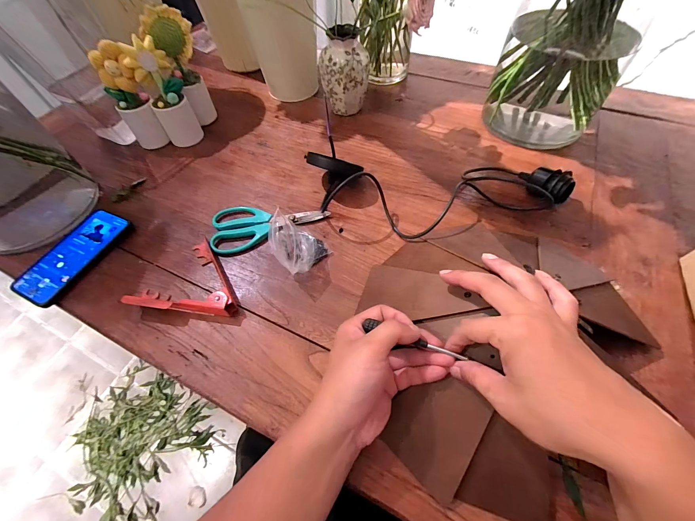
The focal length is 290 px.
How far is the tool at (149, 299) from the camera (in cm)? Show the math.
Edge pixels: (120, 299), (237, 299)
Physical span parallel to the image plane ~ 16.2 cm
Apparent span = 237 - 120 = 117 px
Depth = focal length * physical span / apparent span = 290 * 16.2 / 117 = 40.2 cm
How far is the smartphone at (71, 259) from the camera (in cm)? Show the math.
Edge pixels: (26, 299), (114, 215)
Physical span parallel to the image plane ~ 18.3 cm
Apparent span = sqrt((114 - 26)**2 + (299 - 215)**2) = 122 px
Depth = focal length * physical span / apparent span = 290 * 18.3 / 122 = 43.5 cm
